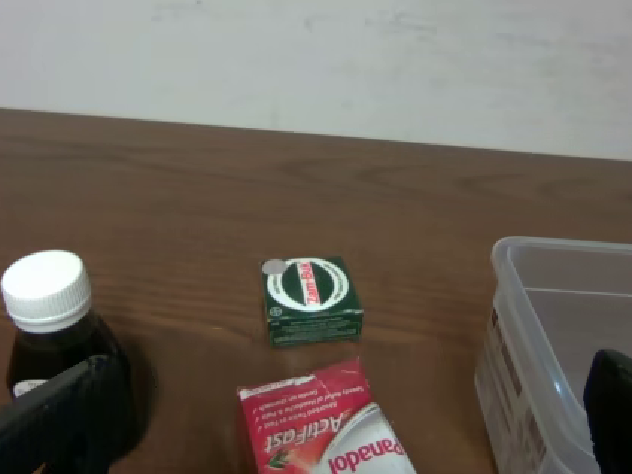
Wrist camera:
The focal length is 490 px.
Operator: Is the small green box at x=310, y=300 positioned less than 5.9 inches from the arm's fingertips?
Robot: no
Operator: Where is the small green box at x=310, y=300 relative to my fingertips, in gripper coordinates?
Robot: Using the gripper's own axes, the move from the fingertips to the small green box at x=310, y=300 is 2 centimeters left, 13 centimeters down and 19 centimeters forward.
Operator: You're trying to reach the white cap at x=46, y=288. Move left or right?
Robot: left
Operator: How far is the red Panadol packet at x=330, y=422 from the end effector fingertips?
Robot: 16 centimeters away.
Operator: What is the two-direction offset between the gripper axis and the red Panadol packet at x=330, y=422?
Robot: Go 1 centimeter to the left and 13 centimeters down.
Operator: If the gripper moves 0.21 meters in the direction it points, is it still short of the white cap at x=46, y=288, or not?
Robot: no
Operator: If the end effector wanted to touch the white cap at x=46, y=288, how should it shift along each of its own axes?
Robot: In the end effector's own frame, reaching the white cap at x=46, y=288 takes a move of 12 centimeters left, 4 centimeters down and 9 centimeters forward.
